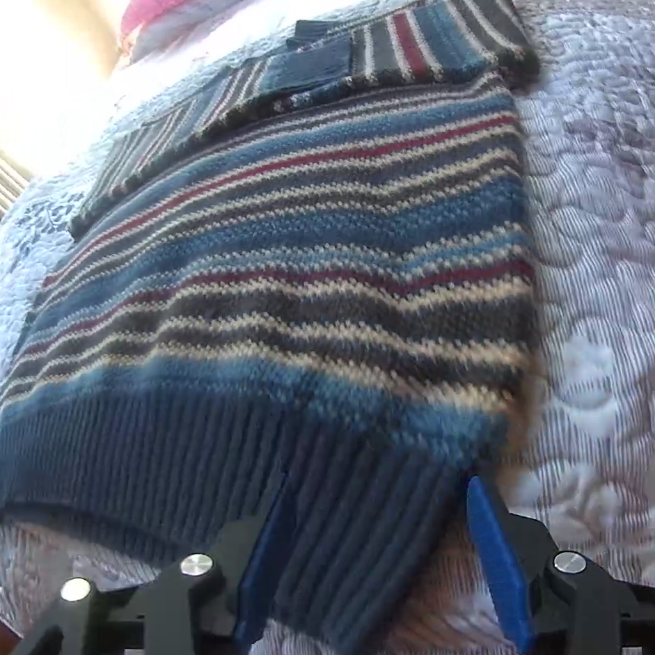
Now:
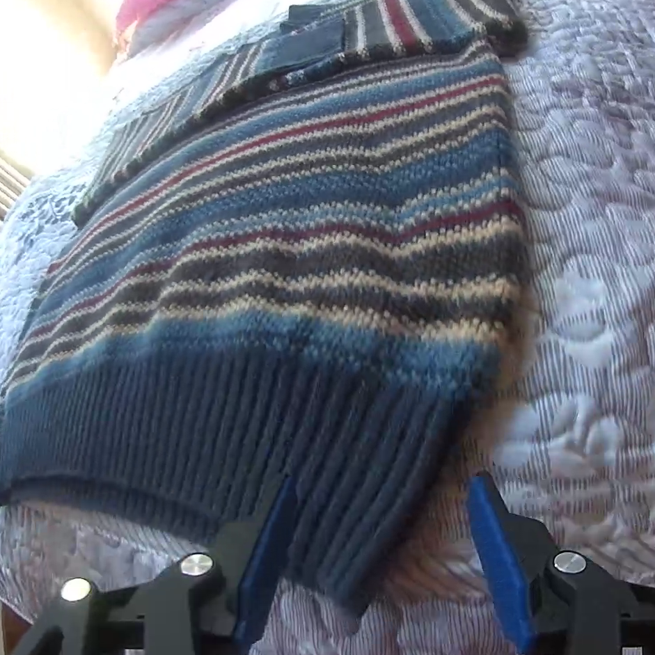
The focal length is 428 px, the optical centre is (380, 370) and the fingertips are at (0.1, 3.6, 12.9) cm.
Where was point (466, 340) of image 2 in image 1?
[474, 408]
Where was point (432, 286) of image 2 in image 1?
[440, 346]
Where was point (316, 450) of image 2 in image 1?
[321, 506]
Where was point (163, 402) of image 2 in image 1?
[163, 439]
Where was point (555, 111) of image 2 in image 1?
[568, 156]
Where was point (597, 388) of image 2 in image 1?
[599, 456]
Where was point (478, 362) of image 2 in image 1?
[486, 432]
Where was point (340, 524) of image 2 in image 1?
[345, 579]
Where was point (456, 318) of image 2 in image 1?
[464, 382]
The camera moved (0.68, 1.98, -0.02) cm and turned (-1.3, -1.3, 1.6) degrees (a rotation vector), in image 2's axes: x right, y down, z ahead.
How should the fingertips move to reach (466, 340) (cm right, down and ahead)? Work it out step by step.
Match in image 1: (474, 408)
Lens distortion: small
Corrected for the turn = (474, 408) rotated by (1.3, 1.3, -1.6) degrees = (485, 396)
Disparity in y = 396 - 340 = 56 px
Pixels from centre = 396 - 370 = 26 px
Depth = (focal length * move down - pixels from centre * move ahead) / disparity = (428 * 1.98 - 26 * (-0.02)) / 56 = (847.44 - (-0.52)) / 56 = 847.96 / 56 = 15.1 cm
Right of the camera = (x - centre x) * depth / focal length = (466 - 380) * 15.1 / 428 = 3.0 cm
Down from the camera = (y - centre y) * depth / focal length = (340 - 370) * 15.1 / 428 = -1.1 cm
From the fingertips = (right, down, depth) - fingertips = (3.0, -1.1, 15.1) - (0.1, 3.6, 12.9) = (2.9, -4.7, 2.2) cm
Would the fingertips close on that exact spot? no
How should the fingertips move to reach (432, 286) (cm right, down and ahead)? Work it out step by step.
Match in image 1: (440, 346)
Lens distortion: small
Corrected for the turn = (440, 346) rotated by (1.3, 1.3, -1.6) degrees = (449, 334)
Disparity in y = 334 - 286 = 48 px
Pixels from centre = 334 - 370 = -36 px
Depth = (focal length * move down - pixels from centre * move ahead) / disparity = (428 * 1.98 - (-36) * (-0.02)) / 48 = (847.44 - 0.72) / 48 = 846.72 / 48 = 17.6 cm
Right of the camera = (x - centre x) * depth / focal length = (432 - 380) * 17.6 / 428 = 2.1 cm
Down from the camera = (y - centre y) * depth / focal length = (286 - 370) * 17.6 / 428 = -3.5 cm
From the fingertips = (right, down, depth) - fingertips = (2.1, -3.5, 17.6) - (0.1, 3.6, 12.9) = (2.0, -7.1, 4.7) cm
Would the fingertips close on that exact spot? no
